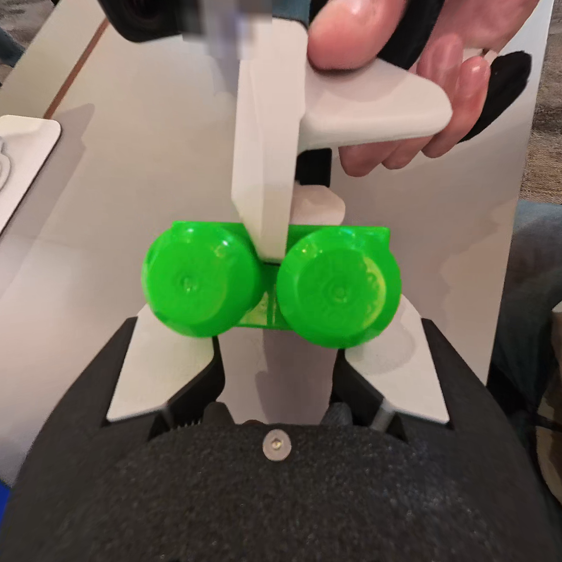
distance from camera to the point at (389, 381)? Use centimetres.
Its depth is about 7 cm.
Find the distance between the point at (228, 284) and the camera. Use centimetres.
Estimated at 6 cm.
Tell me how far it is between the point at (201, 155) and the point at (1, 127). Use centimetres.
~38 cm
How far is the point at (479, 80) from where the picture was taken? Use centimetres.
10 cm or so.
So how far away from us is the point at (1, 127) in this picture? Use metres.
It's roughly 0.37 m from the lens.
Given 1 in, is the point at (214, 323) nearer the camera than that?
No
